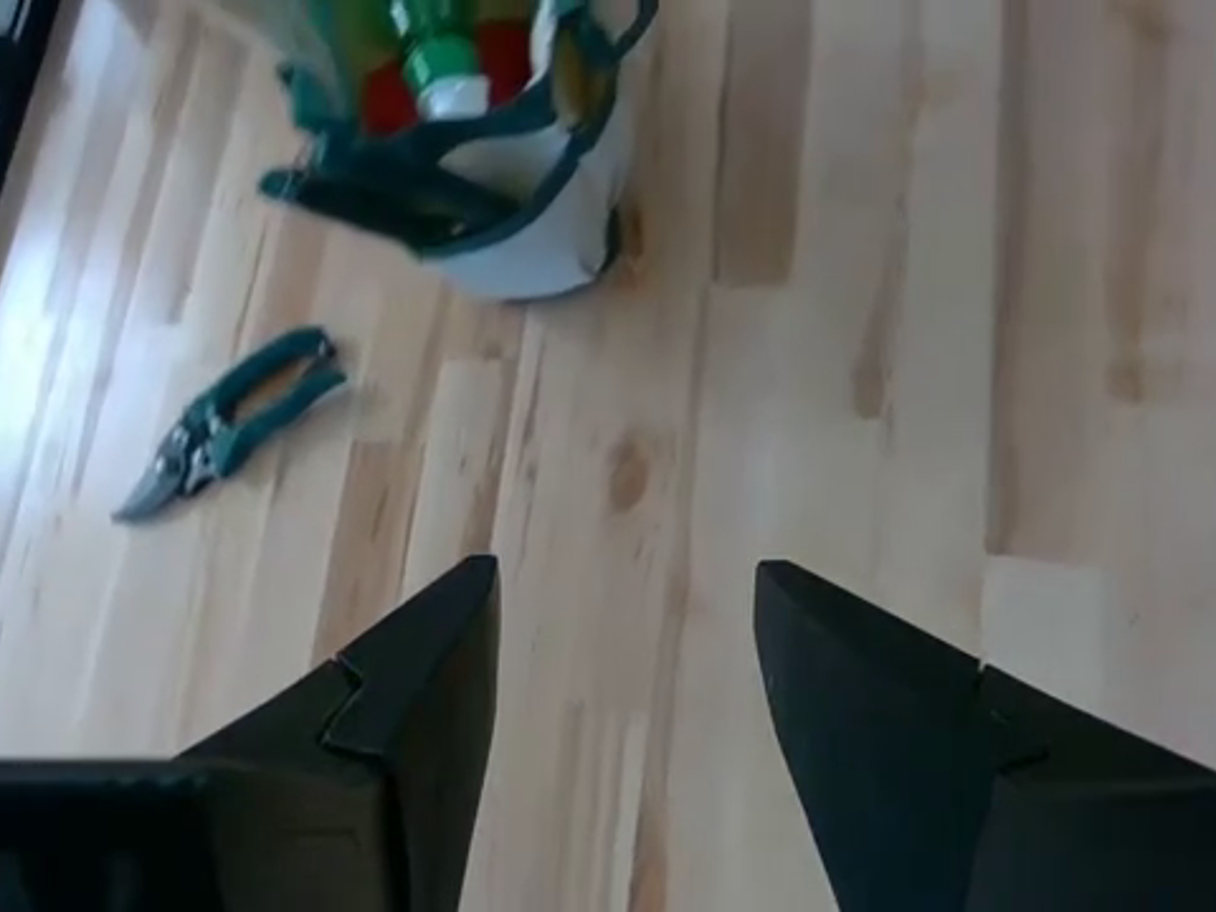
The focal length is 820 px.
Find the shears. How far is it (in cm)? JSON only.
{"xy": [229, 424], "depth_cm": 45.5}
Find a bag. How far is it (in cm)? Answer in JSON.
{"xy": [492, 176], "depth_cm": 31.9}
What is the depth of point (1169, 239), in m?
0.351
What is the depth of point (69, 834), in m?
0.035
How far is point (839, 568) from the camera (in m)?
0.357
